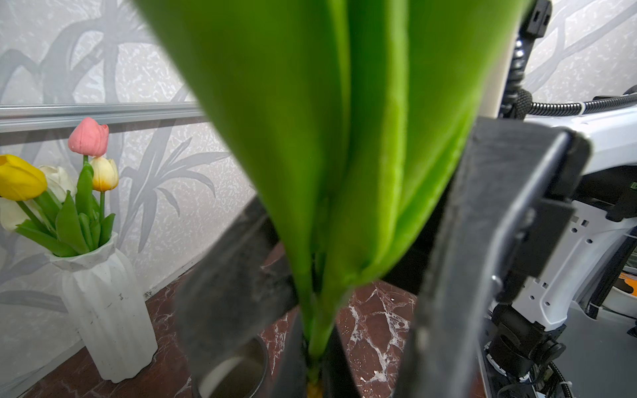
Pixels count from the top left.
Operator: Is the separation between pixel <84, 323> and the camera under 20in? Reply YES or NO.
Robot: YES.
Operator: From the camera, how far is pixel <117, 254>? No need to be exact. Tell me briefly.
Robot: Maybe 13in.
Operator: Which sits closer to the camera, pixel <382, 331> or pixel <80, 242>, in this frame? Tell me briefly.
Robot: Closer: pixel <80, 242>
